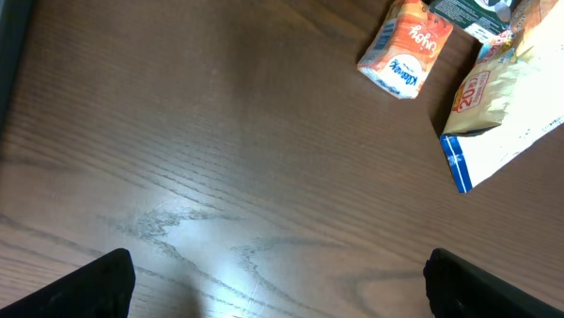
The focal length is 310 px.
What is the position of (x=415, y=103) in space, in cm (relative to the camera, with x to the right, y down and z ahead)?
(12.8, -5.4, 29.5)

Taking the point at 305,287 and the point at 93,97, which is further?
the point at 305,287

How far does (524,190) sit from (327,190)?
22.2 centimetres

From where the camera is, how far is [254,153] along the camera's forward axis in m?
0.276

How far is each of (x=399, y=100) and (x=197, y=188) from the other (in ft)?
0.671

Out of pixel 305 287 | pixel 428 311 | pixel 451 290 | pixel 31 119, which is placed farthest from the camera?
pixel 428 311

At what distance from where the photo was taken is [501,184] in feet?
1.064

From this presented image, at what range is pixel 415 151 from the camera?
11.89 inches

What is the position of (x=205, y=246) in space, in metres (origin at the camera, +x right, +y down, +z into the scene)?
(-0.071, 0.081, 0.281)

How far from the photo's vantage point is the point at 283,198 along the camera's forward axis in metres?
0.286

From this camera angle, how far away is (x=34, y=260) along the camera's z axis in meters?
0.258

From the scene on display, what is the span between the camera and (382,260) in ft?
1.031

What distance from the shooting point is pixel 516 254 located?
34.1 cm

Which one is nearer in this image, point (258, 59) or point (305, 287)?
point (258, 59)

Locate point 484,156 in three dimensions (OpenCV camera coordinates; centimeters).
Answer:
(18.5, -0.2, 28.0)

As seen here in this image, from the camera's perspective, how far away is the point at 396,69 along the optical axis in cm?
25.1

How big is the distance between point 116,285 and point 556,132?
42.2 centimetres

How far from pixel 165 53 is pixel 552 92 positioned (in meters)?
0.330

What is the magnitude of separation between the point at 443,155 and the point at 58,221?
0.362m

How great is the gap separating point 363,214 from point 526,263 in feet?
0.686

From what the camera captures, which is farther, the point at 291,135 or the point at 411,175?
the point at 411,175

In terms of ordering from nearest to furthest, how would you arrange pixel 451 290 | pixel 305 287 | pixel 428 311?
1. pixel 451 290
2. pixel 305 287
3. pixel 428 311

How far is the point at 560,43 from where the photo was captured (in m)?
0.253
